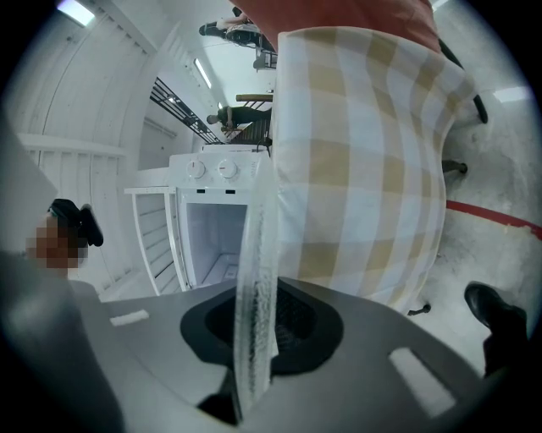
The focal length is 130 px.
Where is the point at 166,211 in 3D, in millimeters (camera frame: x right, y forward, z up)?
(-816, 858, 20)

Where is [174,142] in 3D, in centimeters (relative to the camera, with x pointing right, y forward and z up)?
(-321.5, 344.1, 246.3)

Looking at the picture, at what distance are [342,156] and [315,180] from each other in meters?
0.029

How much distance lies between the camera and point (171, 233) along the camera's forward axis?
899mm

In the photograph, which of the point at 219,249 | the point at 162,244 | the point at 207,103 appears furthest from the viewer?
the point at 207,103

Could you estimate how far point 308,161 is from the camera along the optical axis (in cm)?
9.9

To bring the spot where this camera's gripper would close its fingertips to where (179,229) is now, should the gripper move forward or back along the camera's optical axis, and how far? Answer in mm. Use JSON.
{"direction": "forward", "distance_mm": 212}

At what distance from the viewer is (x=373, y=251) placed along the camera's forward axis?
95 millimetres

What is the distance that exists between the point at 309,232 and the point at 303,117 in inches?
4.01

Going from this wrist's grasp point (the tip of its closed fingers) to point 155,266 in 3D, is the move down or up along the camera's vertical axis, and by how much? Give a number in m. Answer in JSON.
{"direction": "down", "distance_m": 0.522}

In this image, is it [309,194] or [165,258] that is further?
[165,258]

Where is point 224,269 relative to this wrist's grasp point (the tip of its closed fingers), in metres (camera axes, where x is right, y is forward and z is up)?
(-0.185, 0.409, -0.187)

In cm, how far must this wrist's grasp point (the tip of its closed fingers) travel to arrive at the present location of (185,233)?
31.7

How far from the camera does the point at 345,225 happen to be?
96 millimetres

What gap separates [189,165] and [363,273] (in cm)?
34.6

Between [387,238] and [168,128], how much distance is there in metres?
5.164

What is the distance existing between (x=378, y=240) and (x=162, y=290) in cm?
190.9

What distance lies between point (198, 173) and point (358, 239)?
0.307 metres

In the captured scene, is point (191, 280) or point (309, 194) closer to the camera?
point (309, 194)

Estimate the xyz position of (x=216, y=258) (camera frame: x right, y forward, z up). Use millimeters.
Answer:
(-241, 545, -202)

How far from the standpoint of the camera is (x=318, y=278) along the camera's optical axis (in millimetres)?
112

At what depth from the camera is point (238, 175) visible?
0.893 ft

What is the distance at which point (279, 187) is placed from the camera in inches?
4.10

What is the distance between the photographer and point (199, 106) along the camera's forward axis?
2968 millimetres

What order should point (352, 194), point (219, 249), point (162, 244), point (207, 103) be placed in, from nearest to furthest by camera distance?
point (352, 194), point (219, 249), point (162, 244), point (207, 103)

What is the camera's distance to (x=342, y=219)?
10.4 cm
